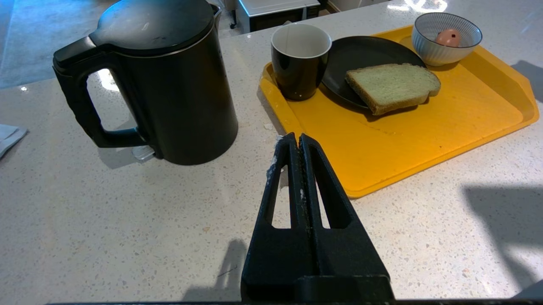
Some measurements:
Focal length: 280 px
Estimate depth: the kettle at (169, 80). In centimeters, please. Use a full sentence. The depth of the kettle at (169, 80) is 28.3 centimeters.
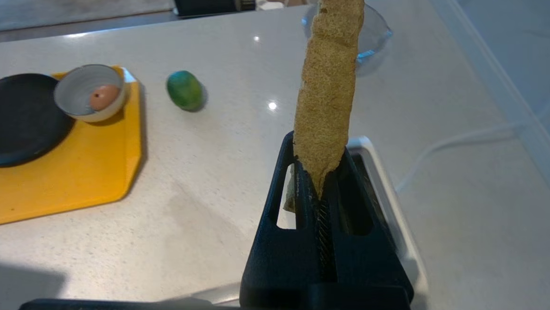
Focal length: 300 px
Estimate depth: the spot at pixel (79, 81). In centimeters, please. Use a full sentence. The depth of the spot at pixel (79, 81) is 58.6 centimeters.
